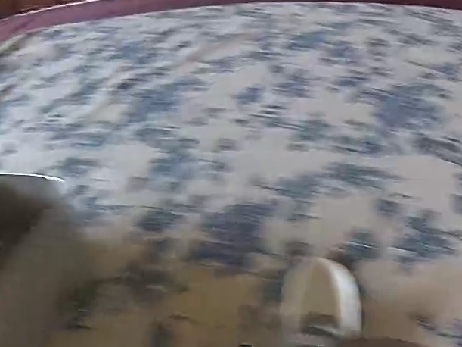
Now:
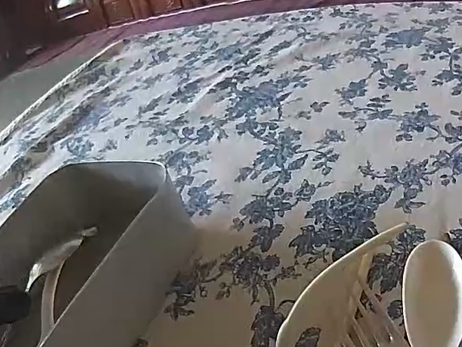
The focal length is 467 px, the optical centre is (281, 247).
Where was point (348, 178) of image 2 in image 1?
[241, 189]
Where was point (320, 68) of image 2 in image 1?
[219, 71]
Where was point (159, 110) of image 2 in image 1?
[59, 112]
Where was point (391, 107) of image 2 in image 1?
[287, 115]
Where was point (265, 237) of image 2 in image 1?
[158, 250]
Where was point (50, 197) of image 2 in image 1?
out of view
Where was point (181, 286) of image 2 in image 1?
[78, 300]
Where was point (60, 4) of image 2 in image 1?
out of view
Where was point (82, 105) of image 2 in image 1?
out of view
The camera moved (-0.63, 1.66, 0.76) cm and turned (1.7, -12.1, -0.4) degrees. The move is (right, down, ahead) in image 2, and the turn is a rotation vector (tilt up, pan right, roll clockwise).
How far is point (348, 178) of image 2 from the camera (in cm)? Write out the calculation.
Match in image 1: (241, 189)
Lens distortion: small
Corrected for the turn = (241, 189) rotated by (-1.7, 12.1, 0.4) degrees = (340, 203)
Disparity in y = 203 - 178 = 25 px
Pixels from centre = 203 - 247 = -44 px
Depth = (focal length * move down - pixels from centre * move ahead) / disparity = (467 * 1.66 - (-44) * 0.76) / 25 = (775.22 - (-33.44)) / 25 = 808.66 / 25 = 32.3 cm
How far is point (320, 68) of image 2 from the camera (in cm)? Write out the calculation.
Match in image 1: (219, 71)
Lens distortion: too large to triangulate
Depth by eye ≈ 46.0 cm
